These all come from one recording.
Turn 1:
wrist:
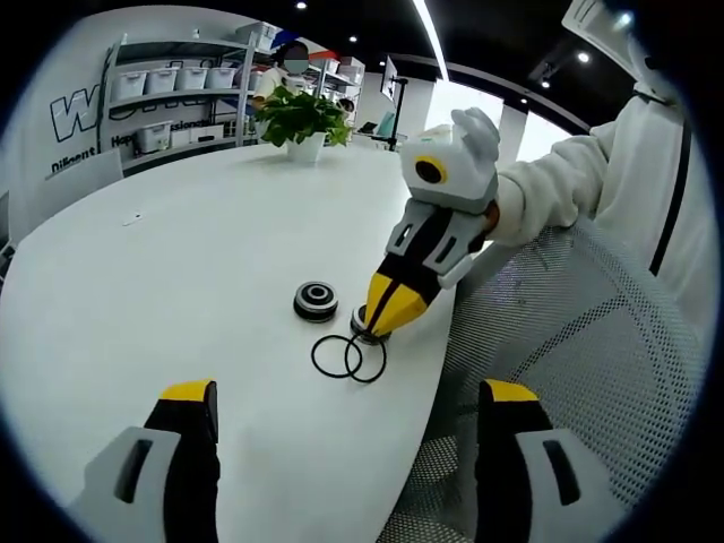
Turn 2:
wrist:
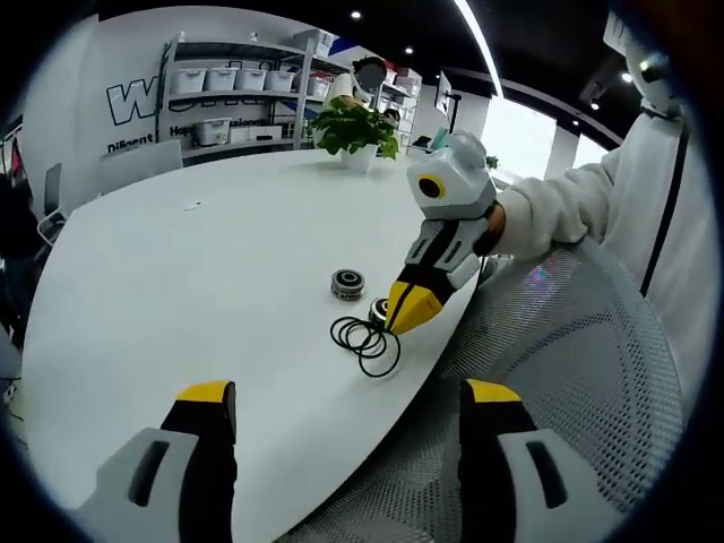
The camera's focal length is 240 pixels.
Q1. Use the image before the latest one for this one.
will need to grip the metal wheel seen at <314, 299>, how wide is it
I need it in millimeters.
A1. 42 mm

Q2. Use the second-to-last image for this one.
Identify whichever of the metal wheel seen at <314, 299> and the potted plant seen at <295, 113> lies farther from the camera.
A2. the potted plant

